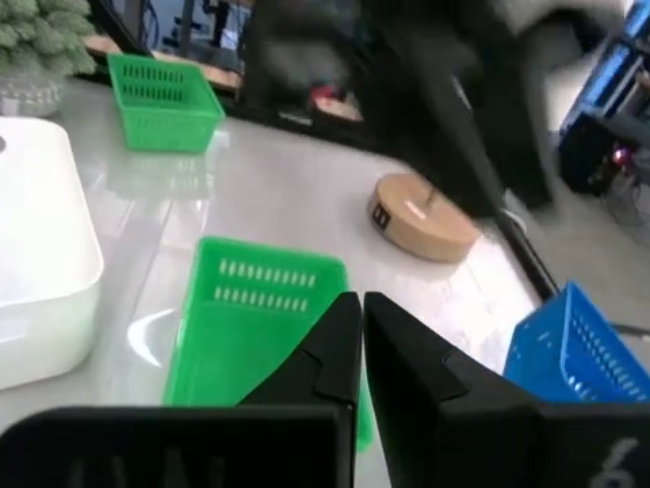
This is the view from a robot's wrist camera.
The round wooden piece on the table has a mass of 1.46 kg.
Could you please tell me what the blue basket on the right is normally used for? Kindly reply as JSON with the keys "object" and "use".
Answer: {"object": "blue basket", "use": "holding and carrying small items"}
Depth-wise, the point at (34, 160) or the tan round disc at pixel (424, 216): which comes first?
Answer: the point at (34, 160)
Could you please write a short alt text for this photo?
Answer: A black gripper hovers over a pale, glossy table with plastic containers and a round wooden piece.
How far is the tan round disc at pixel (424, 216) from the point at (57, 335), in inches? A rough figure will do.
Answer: 15 inches
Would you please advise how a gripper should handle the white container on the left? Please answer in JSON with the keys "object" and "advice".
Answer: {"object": "white container", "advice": "Grasp it gently by the rim and keep it level while lifting, so that anything inside doesn't spill."}
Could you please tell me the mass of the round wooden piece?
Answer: It is 1.46 kg.
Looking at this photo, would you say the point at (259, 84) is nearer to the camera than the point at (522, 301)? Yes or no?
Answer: yes
